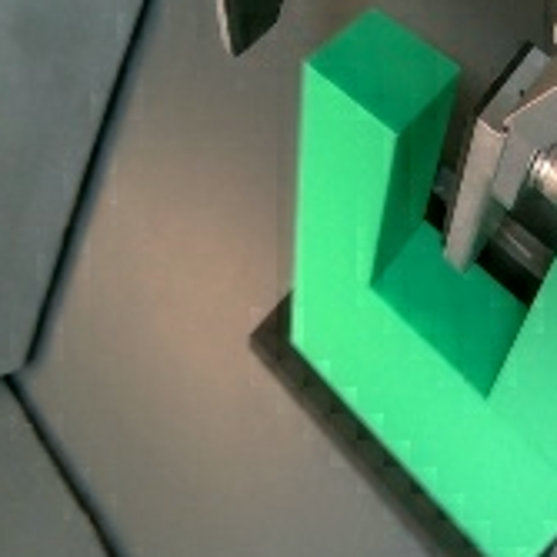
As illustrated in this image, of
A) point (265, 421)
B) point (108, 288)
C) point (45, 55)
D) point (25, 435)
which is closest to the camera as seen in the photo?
point (265, 421)

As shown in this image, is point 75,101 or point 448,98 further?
point 75,101

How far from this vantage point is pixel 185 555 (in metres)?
0.29

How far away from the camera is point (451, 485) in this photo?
171 mm

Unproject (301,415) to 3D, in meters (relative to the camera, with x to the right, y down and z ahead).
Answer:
(0.011, 0.047, 0.245)

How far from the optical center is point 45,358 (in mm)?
345

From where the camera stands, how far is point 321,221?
15.8cm

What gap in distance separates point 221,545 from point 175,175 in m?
0.14

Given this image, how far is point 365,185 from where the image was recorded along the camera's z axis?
0.14 meters

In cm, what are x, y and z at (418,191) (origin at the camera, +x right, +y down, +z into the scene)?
(4.2, -1.9, 15.2)

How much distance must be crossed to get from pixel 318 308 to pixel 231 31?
7.5 centimetres

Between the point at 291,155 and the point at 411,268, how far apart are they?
0.328 feet

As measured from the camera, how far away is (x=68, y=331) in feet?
1.09

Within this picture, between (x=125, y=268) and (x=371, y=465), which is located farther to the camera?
(x=125, y=268)

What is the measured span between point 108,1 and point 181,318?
0.13 meters

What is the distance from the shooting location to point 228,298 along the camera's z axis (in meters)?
0.27

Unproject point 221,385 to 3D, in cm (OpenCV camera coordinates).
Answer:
(-2.8, 4.0, 26.9)

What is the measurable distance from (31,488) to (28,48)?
191 millimetres

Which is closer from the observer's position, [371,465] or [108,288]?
[371,465]

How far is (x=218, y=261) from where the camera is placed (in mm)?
268

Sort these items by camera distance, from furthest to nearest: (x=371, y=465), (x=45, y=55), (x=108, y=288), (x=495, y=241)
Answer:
1. (x=108, y=288)
2. (x=45, y=55)
3. (x=371, y=465)
4. (x=495, y=241)

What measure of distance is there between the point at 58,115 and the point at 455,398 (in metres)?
0.25

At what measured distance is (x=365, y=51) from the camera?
0.443 feet
